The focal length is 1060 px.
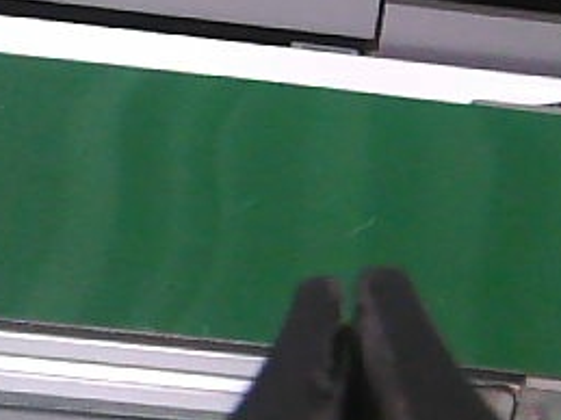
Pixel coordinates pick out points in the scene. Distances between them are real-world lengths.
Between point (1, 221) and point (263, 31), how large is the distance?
30.9 cm

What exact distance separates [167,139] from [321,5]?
0.808ft

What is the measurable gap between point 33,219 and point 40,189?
0.017 m

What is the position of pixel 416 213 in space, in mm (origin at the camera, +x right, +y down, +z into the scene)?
(44, 1, 345)

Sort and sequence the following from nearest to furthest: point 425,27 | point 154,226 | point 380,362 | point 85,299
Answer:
point 380,362 < point 85,299 < point 154,226 < point 425,27

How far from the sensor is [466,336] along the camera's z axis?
296 mm

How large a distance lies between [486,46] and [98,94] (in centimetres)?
28.3

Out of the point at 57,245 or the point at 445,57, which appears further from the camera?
the point at 445,57

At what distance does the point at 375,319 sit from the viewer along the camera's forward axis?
10.1cm

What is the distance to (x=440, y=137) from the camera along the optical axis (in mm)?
387

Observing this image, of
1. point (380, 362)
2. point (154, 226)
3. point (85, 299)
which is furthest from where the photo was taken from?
point (154, 226)

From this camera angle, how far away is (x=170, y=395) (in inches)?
11.45

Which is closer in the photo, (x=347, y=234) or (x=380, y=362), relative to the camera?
(x=380, y=362)

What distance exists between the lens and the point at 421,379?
91mm

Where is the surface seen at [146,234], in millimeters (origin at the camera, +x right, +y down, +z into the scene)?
(-40, 7, 323)

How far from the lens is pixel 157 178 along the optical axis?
0.349 m

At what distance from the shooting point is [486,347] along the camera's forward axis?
29.3 centimetres

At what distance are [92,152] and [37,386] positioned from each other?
9.1cm

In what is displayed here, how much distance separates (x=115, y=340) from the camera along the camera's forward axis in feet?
0.940

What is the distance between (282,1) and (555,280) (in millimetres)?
313

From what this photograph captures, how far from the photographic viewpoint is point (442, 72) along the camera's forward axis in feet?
1.946

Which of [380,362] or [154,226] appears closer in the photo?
[380,362]

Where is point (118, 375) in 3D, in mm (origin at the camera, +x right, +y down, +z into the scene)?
(-42, 42, 290)
